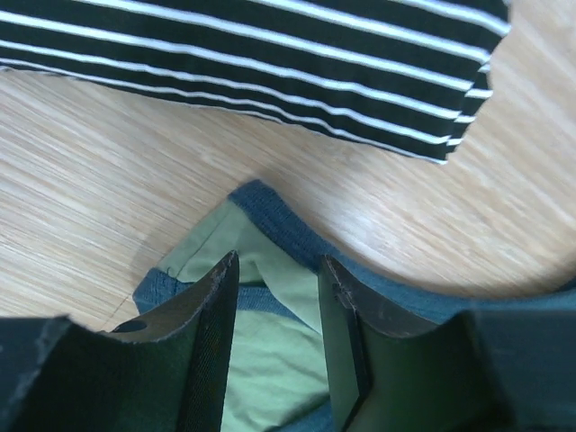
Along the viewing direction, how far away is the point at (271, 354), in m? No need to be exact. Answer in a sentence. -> The camera is 0.20m from the point at (271, 354).
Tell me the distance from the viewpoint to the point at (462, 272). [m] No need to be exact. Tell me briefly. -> About 0.20m from the camera.
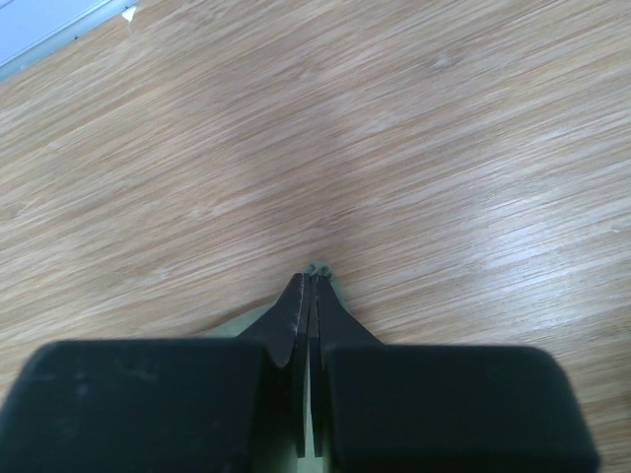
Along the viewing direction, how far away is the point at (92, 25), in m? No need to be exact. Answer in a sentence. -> The camera is 0.16m from the point at (92, 25).
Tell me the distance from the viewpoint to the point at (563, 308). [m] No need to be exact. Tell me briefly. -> About 0.14m from the camera.
